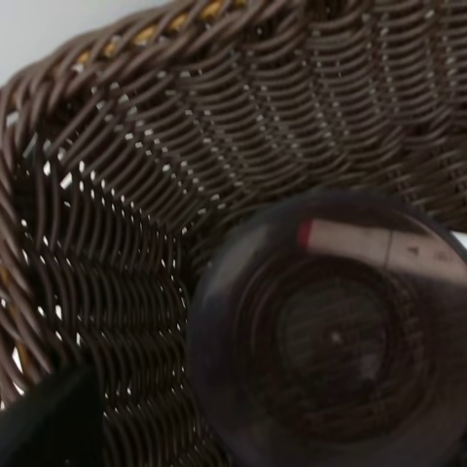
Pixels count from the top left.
### What translation of the gripper, in its own frame, lands the fingertips on the dark basket at (120, 156)?
Left by 5.4 centimeters / up by 2.2 centimeters / forward by 9.5 centimeters

